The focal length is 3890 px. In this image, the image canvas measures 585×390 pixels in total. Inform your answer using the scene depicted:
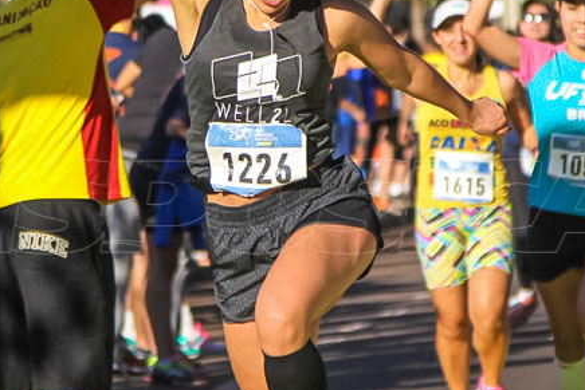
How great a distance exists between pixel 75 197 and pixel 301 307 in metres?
1.81

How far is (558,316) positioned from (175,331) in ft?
19.0

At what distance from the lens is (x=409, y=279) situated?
3223 cm

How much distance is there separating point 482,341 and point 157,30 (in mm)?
6788

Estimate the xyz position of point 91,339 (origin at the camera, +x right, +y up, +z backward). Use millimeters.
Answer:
(-645, -466, -12504)

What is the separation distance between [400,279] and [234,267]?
2079 centimetres

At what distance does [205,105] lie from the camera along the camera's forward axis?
11.2 meters

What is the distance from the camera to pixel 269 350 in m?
10.8

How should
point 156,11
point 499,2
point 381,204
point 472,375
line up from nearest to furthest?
point 472,375, point 156,11, point 381,204, point 499,2

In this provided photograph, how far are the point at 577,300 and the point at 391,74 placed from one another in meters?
3.98

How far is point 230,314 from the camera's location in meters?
11.6

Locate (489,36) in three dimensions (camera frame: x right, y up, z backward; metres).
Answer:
(0.83, 0.67, -16.53)

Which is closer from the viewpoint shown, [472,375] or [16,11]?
[16,11]

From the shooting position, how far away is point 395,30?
84.0ft

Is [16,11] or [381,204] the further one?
[381,204]

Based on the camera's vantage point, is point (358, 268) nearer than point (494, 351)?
Yes

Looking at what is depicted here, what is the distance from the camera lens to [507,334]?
17.4m

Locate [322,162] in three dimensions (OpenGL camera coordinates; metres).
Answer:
(0.09, 0.09, -11.34)

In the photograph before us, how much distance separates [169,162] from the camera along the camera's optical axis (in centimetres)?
2063

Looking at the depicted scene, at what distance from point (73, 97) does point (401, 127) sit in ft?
90.7

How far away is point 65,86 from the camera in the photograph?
40.8ft

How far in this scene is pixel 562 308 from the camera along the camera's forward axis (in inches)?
611

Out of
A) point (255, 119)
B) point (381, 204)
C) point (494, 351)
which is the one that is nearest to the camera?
point (255, 119)
